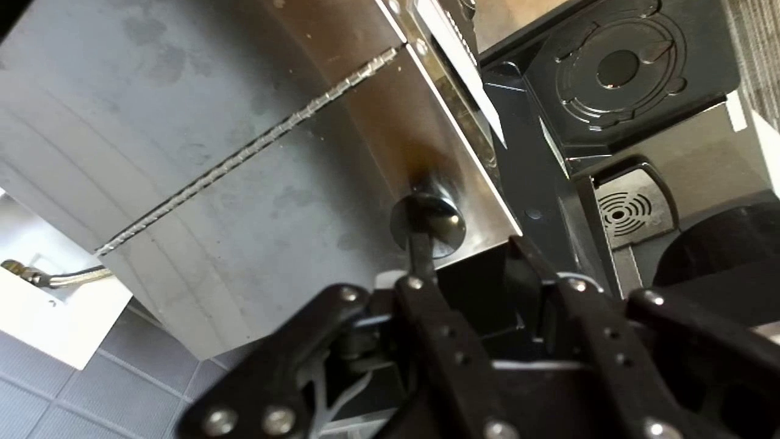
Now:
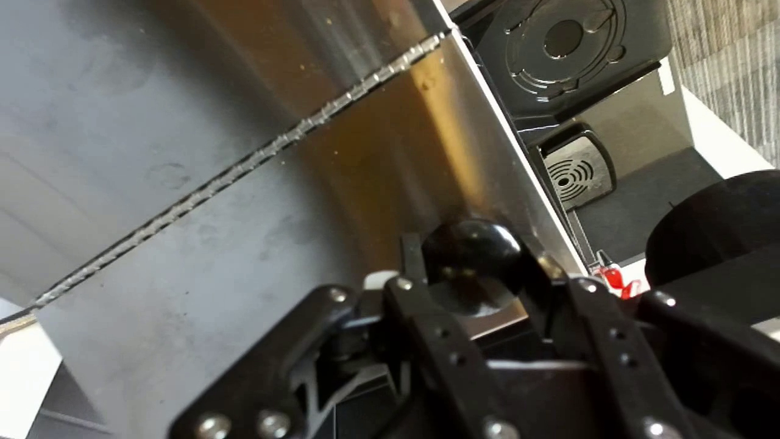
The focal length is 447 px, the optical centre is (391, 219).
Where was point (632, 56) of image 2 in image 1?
[694, 89]
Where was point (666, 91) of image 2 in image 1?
[737, 127]
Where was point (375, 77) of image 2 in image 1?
[347, 81]
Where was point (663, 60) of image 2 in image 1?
[730, 93]
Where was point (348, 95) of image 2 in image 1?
[327, 95]
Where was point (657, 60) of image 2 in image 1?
[724, 94]
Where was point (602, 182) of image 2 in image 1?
[662, 219]
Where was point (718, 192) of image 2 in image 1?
[728, 220]
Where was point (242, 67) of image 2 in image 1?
[246, 69]
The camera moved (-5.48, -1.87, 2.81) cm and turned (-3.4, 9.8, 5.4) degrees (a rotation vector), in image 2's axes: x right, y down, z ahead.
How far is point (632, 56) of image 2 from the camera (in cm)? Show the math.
Same point in image 1: (694, 89)
Lens distortion: small
Without the rotation = (694, 89) rotated by (3.4, -9.8, -5.4) degrees = (585, 50)
Shift in x = 585 − 632 = -47 px
Pixels from centre = 585 − 391 = 194 px
Depth = (focal length × move right − pixels from centre × move ahead) ÷ shift = (447 × (-5.48) − 194 × 2.81) ÷ (-47) = (-2449.56 − 545.14) ÷ (-47) = -2994.7 ÷ (-47) = 63.7 cm
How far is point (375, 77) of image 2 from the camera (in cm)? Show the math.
Same point in image 1: (347, 81)
Lens distortion: small
Without the rotation = (347, 81) rotated by (3.4, -9.8, -5.4) degrees = (251, 55)
Shift in x = 251 − 375 = -124 px
Pixels from centre = 251 − 391 = -140 px
Depth = (focal length × move right − pixels from centre × move ahead) ÷ shift = (447 × (-5.48) − (-140) × 2.81) ÷ (-124) = (-2449.56 − (-393.4)) ÷ (-124) = -2056.16 ÷ (-124) = 16.6 cm
